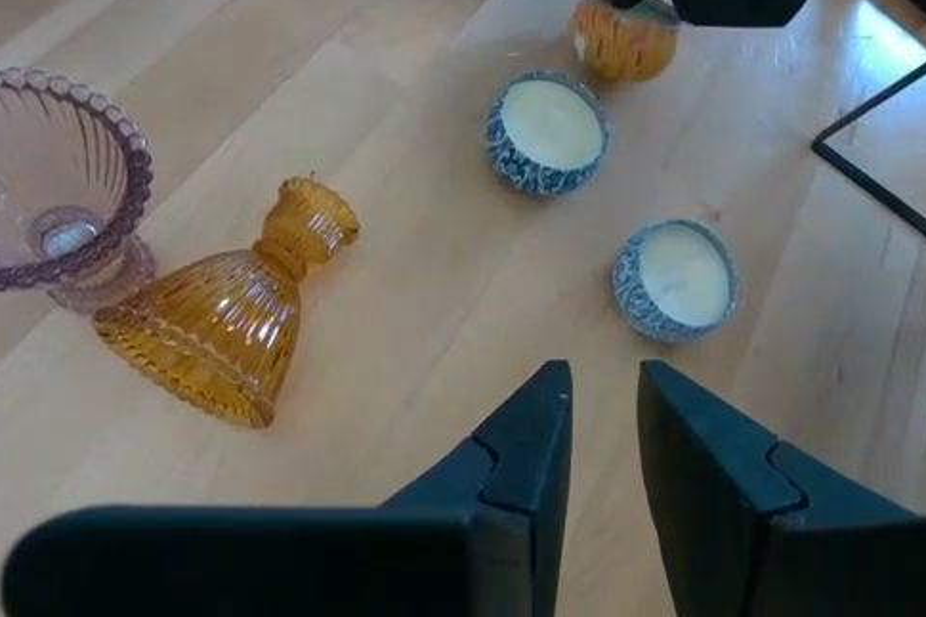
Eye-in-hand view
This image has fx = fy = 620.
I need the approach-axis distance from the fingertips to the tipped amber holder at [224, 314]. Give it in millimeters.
103 mm

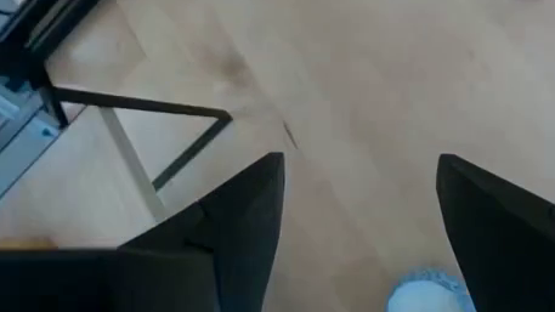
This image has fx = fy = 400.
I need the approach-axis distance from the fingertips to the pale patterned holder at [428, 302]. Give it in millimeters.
111 mm

